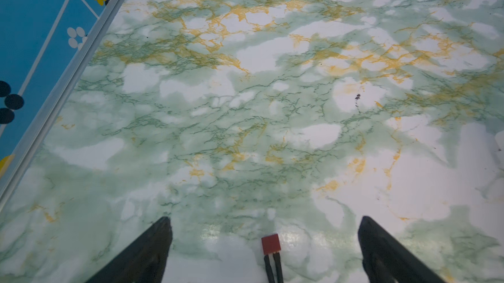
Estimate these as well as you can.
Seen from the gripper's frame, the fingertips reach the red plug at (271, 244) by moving 0.008 m right, 0.064 m down and 0.032 m forward.
